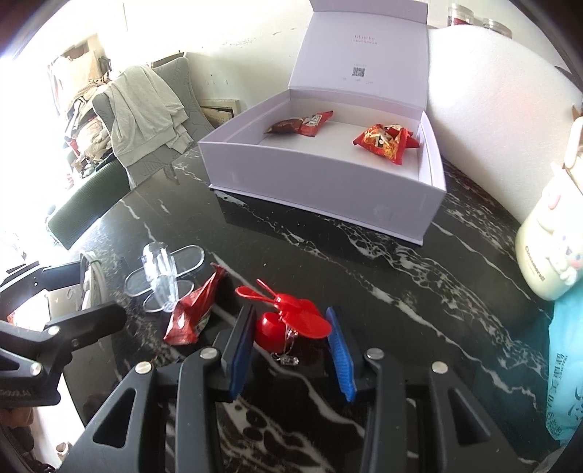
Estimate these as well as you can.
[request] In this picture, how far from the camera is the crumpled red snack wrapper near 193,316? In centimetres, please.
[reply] approx. 14 centimetres
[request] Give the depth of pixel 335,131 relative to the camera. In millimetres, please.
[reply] approx. 305 millimetres
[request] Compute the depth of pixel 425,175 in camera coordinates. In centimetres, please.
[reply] approx. 20 centimetres
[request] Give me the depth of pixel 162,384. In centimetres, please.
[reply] approx. 6 centimetres
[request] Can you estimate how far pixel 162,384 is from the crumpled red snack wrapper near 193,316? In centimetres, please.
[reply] approx. 8 centimetres
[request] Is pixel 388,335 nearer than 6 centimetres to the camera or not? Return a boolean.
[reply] false
